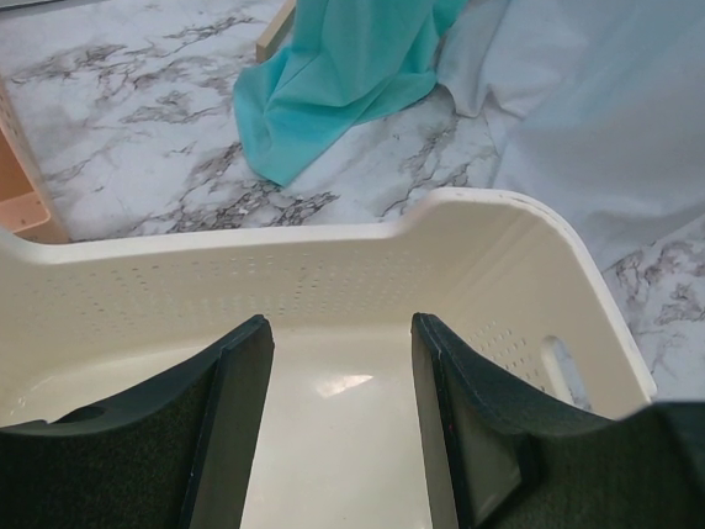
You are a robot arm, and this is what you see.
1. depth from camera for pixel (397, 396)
about 39.1 cm
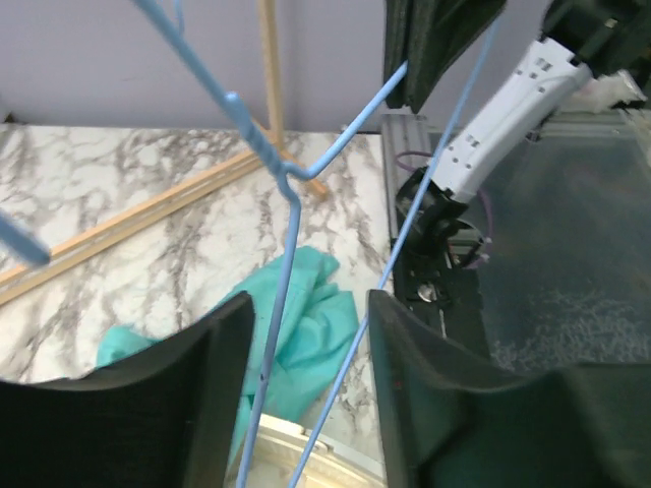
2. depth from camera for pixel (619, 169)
about 74.2 cm
